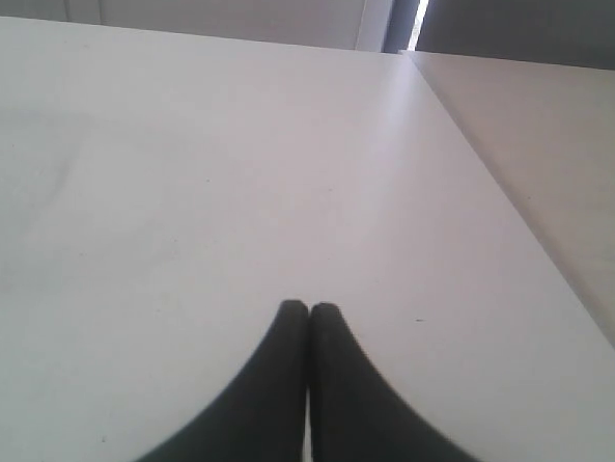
**Question:** I need the actual distance from pixel x=103, y=71 to pixel x=87, y=338, not the on-screen one.
Options: 7.2 inches | 14.6 inches | 29.7 inches | 60.5 inches
**Answer:** 14.6 inches

**Question:** Where along the depth axis is pixel x=87, y=338, counting from the camera?
Options: 2.7 inches | 24.9 inches | 5.7 inches | 11.9 inches
**Answer:** 11.9 inches

**Question:** What's the camera-distance offset of pixel x=612, y=44 beyond pixel x=528, y=298?
Options: 24.7 inches | 94.3 inches | 48.2 inches | 184.2 inches
**Answer:** 24.7 inches

**Question:** Give me the range from the camera to pixel x=221, y=316.
Options: 12.7 inches | 24.3 inches
**Answer:** 12.7 inches

**Question:** Of the two, pixel x=434, y=124 and pixel x=597, y=1, which one is farther back?
Options: pixel x=597, y=1 | pixel x=434, y=124
**Answer:** pixel x=597, y=1

